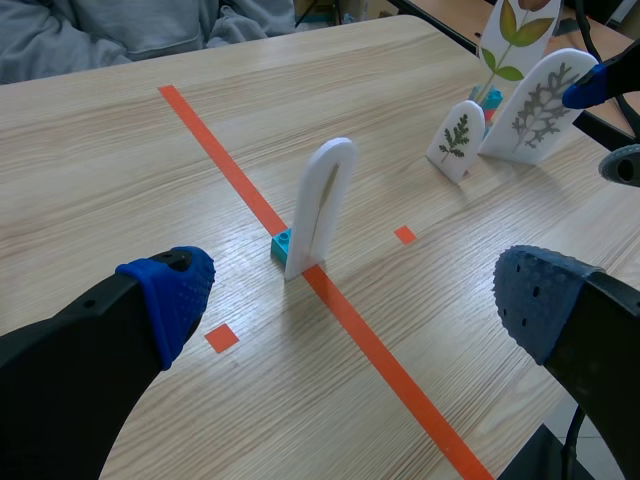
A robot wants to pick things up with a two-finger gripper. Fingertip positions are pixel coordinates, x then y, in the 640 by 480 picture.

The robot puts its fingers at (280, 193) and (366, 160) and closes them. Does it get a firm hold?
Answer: Yes

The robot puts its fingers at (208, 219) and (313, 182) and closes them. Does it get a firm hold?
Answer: No

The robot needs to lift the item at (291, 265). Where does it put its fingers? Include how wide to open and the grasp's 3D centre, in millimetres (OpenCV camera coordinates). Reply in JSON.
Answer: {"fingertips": [[300, 159], [350, 194]], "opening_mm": 46, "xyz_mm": [1, -51, 279]}

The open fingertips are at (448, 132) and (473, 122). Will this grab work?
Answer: Yes

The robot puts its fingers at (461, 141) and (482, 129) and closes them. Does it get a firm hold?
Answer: Yes

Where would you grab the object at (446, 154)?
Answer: [[437, 107], [491, 150]]

